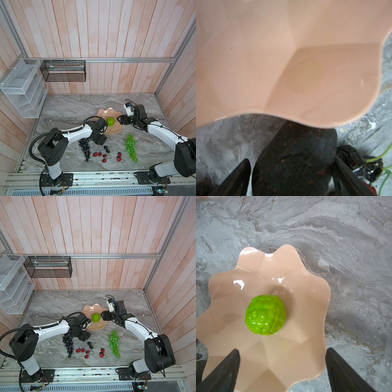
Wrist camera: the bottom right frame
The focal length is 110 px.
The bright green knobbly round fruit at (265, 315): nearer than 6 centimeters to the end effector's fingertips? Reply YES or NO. NO.
